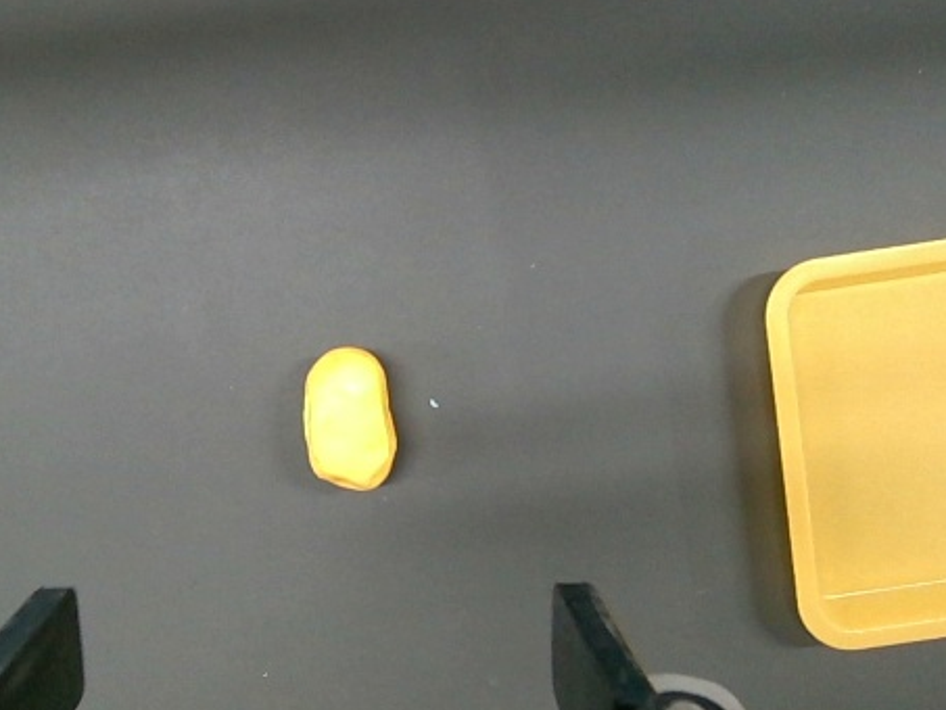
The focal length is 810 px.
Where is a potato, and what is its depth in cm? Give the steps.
Pixel: (349, 418)
Edge pixels: (350, 347), (350, 489)
Span in pixels = 489 − 347 = 142 px
Actual span ≈ 9.2 cm
Depth = focal length × actual span / span in pixels = 810 × 9.2 / 142 = 52.5 cm
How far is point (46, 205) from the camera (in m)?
0.551
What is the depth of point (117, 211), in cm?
55.1
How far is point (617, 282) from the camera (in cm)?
55.2
